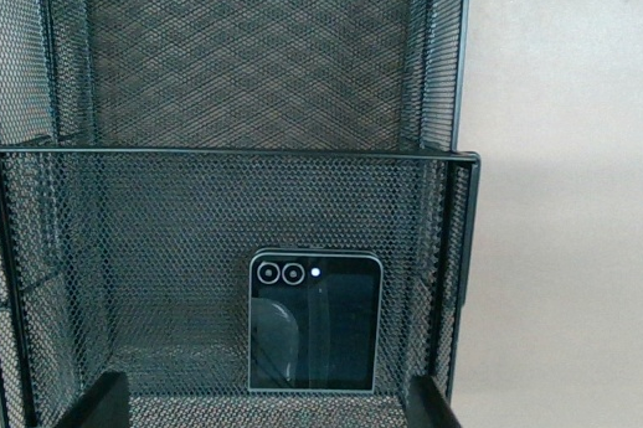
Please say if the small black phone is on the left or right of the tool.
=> right
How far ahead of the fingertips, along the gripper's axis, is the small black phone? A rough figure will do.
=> roughly 10 cm
